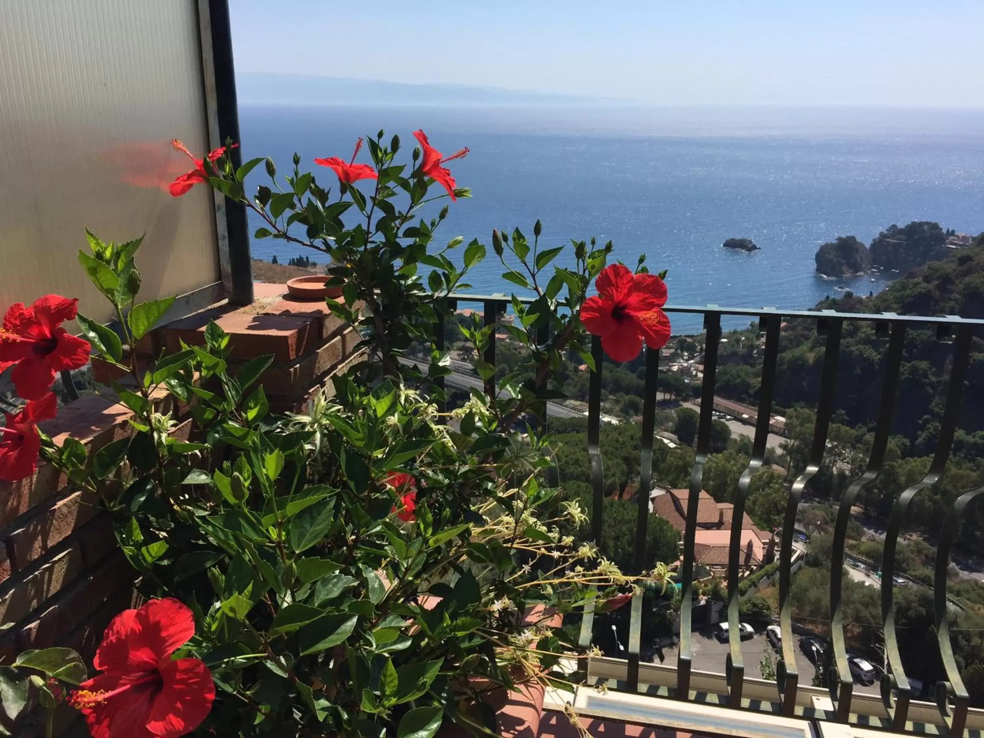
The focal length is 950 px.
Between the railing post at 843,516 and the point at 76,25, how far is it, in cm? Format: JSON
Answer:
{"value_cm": 185}
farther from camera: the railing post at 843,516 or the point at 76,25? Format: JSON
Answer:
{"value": "railing post at 843,516"}
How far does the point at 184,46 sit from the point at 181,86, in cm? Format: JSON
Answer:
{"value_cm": 8}
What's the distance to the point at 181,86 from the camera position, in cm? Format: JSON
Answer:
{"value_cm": 193}
